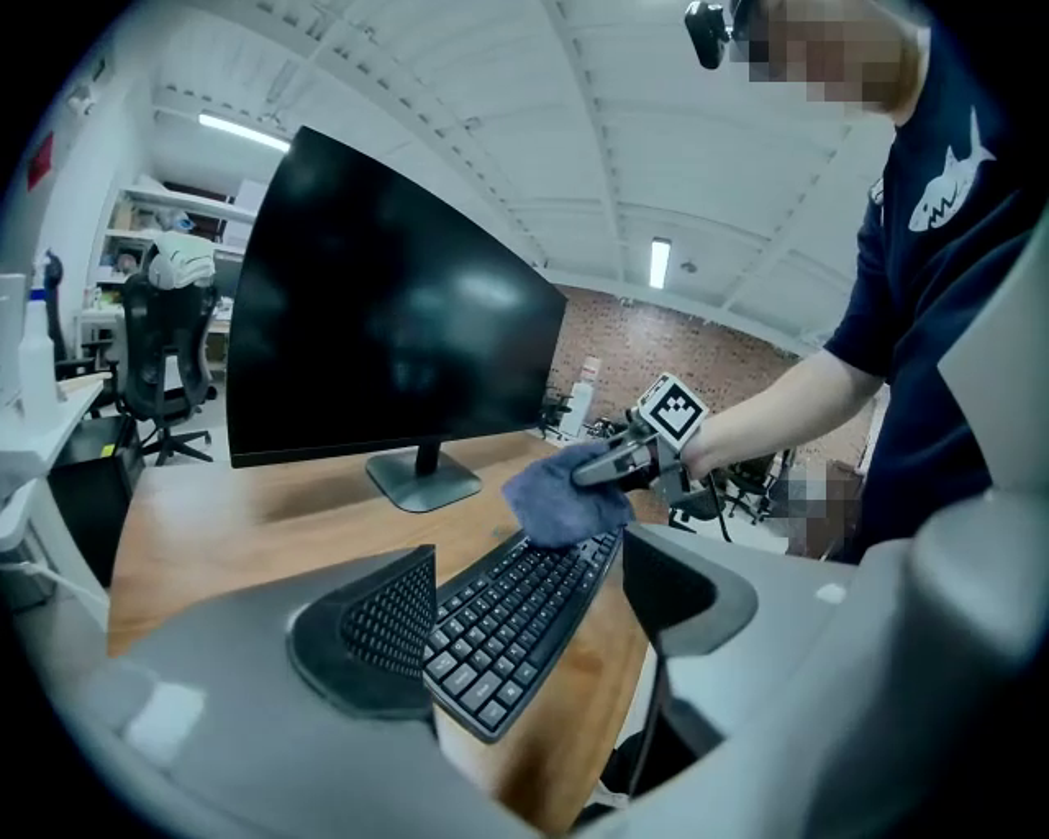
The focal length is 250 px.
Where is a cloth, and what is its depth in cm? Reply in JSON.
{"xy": [564, 497], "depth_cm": 33.4}
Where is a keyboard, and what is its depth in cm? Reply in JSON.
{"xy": [517, 618], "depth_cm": 21.6}
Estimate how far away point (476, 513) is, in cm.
40.3
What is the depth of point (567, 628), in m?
0.218
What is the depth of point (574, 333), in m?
4.251
